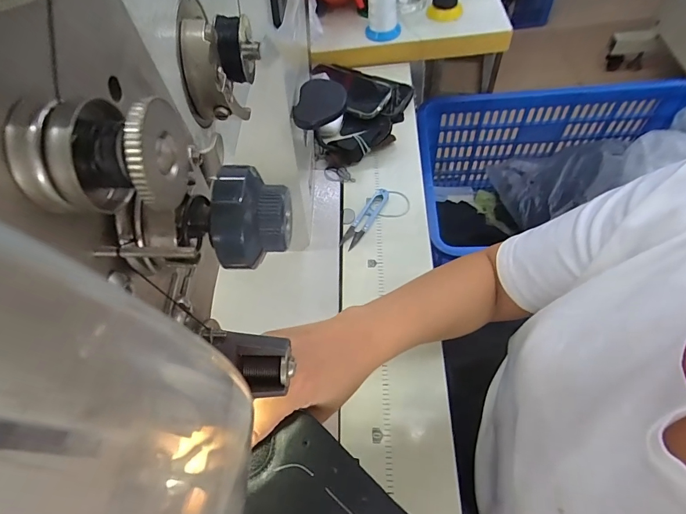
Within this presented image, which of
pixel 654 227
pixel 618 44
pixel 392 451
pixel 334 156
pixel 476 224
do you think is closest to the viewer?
pixel 654 227

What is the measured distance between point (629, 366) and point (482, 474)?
236 millimetres

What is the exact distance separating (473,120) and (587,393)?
76.2 centimetres

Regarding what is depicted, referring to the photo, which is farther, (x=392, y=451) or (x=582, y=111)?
(x=582, y=111)

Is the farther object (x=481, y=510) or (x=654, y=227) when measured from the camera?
(x=481, y=510)

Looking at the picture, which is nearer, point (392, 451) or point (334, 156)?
point (392, 451)

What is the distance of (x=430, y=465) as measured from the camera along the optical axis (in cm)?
37.5

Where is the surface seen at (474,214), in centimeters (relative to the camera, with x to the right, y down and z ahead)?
(34.5, -11.0, 100.2)

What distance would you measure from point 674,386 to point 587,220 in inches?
5.12

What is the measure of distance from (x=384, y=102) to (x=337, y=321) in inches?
17.08

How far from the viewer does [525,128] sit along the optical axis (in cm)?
89.6

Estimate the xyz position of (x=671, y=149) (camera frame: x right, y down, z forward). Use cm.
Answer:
(58.0, -19.1, 67.6)

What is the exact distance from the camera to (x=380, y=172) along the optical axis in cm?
55.5

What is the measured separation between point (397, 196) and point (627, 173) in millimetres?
460

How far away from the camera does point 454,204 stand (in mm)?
1028

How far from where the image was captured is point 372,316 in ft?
0.928

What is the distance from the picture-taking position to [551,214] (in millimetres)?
782

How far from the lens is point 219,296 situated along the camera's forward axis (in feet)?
1.378

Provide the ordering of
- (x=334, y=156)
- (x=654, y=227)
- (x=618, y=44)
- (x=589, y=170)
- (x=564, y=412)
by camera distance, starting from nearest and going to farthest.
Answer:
(x=654, y=227), (x=564, y=412), (x=334, y=156), (x=589, y=170), (x=618, y=44)

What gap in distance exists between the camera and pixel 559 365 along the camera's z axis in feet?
0.942

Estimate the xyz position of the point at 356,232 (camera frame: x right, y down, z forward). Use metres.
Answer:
(0.018, -0.033, 0.508)

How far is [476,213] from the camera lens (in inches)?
39.72

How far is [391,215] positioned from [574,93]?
0.618 meters
